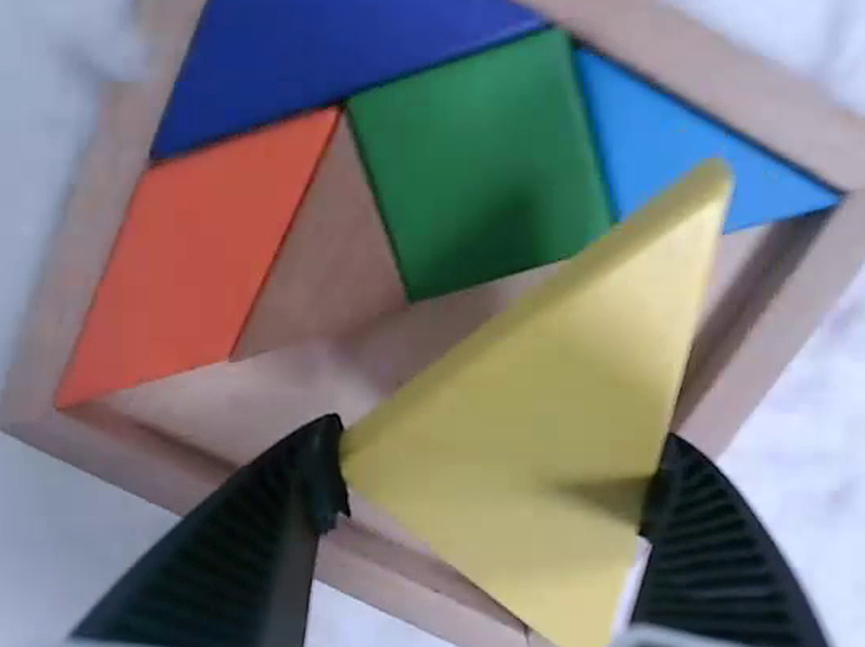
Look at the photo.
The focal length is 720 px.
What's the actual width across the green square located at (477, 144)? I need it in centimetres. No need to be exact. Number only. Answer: 4
